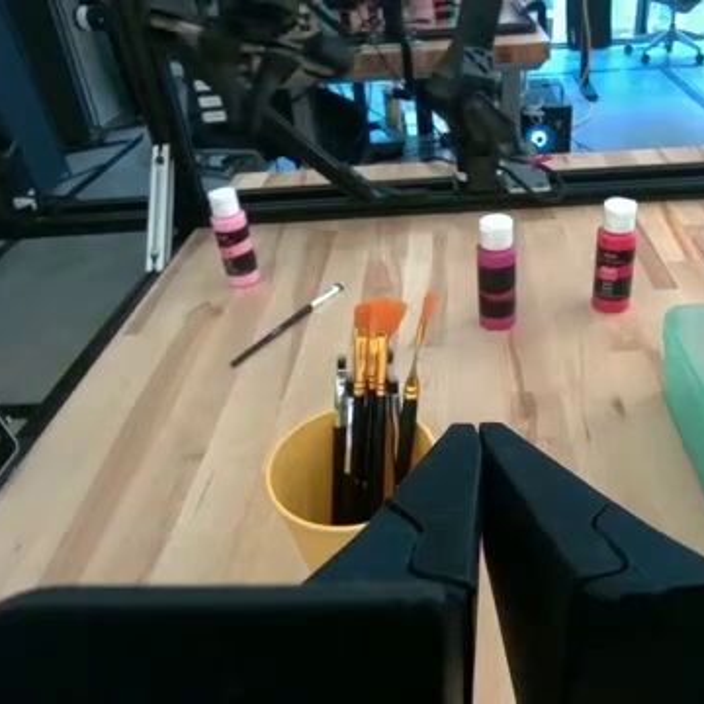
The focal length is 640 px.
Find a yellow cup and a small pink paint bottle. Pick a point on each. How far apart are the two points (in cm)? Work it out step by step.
Yellow cup: at (300, 462), depth ≈ 32.2 cm
Small pink paint bottle: at (229, 223), depth ≈ 62.0 cm
Offset in the image plane ≈ 22.0 cm
Depth offset = 62.0 - 32.2 = 29.8 cm
Distance = √(offset in the image plane² + depth offset²) = √(22.0² + 29.8²) = 37.0 cm
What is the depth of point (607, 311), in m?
0.57
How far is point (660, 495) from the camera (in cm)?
39.8
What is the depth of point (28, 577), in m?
0.38
